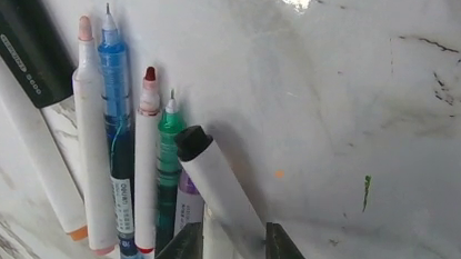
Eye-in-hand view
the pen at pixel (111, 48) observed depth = 14.3 centimeters
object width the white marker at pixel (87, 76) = 1.0 centimeters
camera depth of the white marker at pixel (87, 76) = 15.1 centimeters
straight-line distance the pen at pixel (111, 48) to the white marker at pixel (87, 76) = 1.6 centimeters
